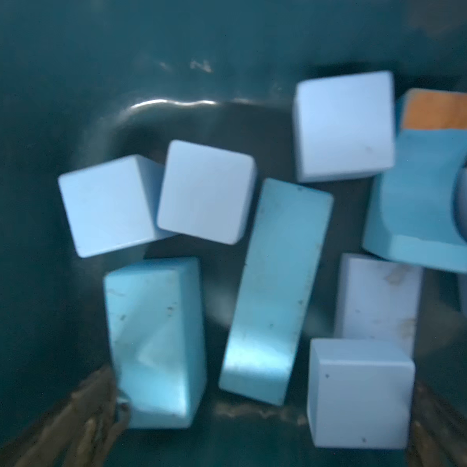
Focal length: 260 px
If the arm reached for the image centre instead of the dark teal bin near 15,85, which way would it need to shift to reach the dark teal bin near 15,85, right or left? left
Within the frame, could more equal-width items be lined up side by side to the left of the dark teal bin near 15,85 than to its right? no
